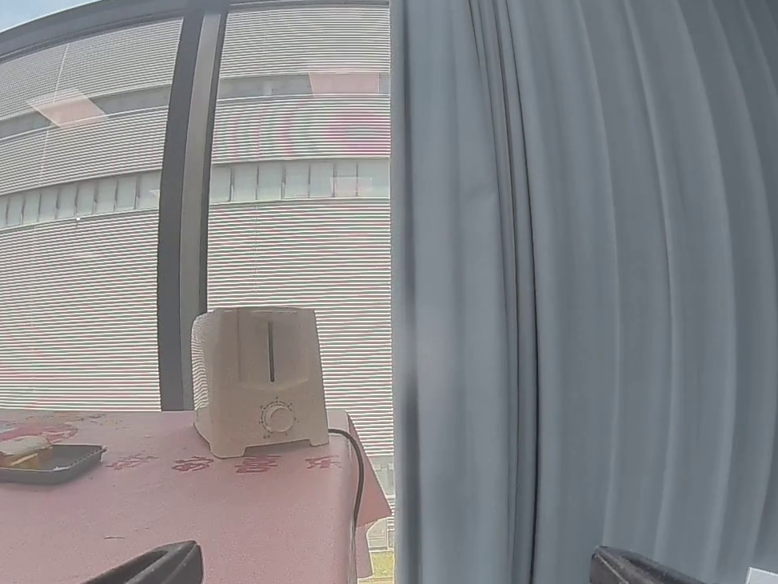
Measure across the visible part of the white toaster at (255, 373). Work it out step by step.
Actual size ≈ 15.3 cm
Endpoints: (248, 306), (264, 446)
Size in pixels = √((264 − 248)² + (446 − 306)²) = 141 px
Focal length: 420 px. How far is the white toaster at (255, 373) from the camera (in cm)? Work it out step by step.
Distance = focal length × actual size / size in pixels = 420 × 15.3 / 141 = 45.6 cm
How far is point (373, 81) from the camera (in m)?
1.047
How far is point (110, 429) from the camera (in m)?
0.540
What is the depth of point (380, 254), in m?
1.065
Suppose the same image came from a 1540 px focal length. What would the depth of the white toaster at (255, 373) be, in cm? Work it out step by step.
Distance = focal length × actual size / size in pixels = 1540 × 15.3 / 141 = 167.1 cm
